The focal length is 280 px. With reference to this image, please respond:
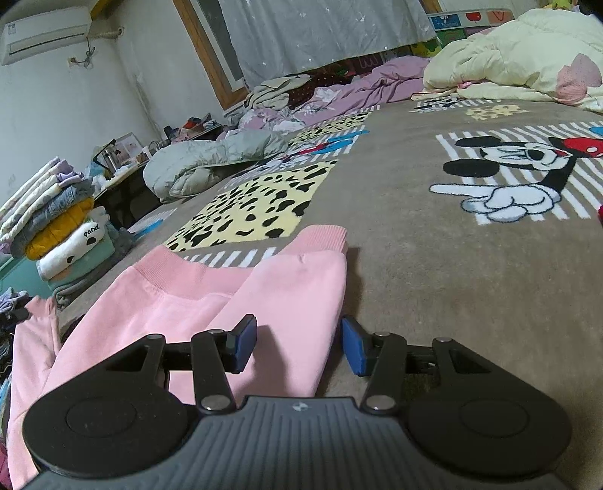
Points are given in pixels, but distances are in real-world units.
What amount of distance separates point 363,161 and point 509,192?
0.807ft

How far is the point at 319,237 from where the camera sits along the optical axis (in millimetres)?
204

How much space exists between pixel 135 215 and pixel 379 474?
1.856m

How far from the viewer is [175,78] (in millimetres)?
1687

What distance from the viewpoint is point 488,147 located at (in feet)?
0.938

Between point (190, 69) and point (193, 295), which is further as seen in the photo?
point (190, 69)

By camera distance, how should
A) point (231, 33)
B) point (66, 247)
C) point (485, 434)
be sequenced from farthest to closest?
point (231, 33)
point (66, 247)
point (485, 434)

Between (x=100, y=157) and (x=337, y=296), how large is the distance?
194.6 centimetres

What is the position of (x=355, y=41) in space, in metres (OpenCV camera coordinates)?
(0.309, -1.144, 1.161)

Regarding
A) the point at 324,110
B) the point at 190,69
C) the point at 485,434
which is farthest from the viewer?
the point at 190,69

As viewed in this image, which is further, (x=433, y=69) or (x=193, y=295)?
(x=433, y=69)

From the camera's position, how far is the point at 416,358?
8.0 cm

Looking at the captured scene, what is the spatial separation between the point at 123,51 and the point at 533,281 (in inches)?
112.18

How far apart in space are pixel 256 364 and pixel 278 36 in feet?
5.656

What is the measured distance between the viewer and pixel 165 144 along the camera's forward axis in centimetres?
195.6

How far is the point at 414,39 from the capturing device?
1032 mm

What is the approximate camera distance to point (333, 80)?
1.320 metres

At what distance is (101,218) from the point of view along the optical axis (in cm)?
51.8

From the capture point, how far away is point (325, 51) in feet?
4.110

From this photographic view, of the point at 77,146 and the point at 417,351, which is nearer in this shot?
the point at 417,351

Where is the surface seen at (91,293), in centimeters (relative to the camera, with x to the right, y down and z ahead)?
(-40.4, 7.6, 43.8)

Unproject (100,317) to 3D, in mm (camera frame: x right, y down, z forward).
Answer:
(-203, 64, 231)

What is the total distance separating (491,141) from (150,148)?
2080 millimetres
